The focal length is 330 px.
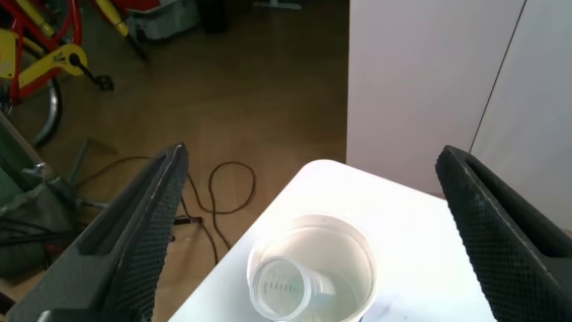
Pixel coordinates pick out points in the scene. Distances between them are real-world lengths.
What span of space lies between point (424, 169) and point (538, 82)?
412 mm

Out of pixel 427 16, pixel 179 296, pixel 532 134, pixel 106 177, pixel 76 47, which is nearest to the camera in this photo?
pixel 427 16

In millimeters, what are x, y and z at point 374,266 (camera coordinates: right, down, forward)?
(49, 59, 181)

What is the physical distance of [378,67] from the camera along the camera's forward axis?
96.3 cm

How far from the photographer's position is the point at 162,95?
6.955 ft

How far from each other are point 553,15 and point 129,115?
2.00 metres

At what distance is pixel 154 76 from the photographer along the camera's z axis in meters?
2.34

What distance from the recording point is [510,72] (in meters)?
0.85

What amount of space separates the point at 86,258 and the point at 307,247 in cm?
14.3

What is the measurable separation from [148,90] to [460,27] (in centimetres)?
193.5

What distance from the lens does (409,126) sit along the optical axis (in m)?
1.05

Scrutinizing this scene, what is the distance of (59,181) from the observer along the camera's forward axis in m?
1.19

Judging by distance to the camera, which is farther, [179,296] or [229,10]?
[229,10]

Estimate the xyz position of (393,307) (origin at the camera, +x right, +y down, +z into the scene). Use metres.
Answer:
(0.082, 0.111, 0.247)

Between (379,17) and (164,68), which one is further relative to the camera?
(164,68)

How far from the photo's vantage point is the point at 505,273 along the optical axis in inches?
3.25

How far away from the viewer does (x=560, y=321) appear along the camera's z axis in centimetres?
6.5
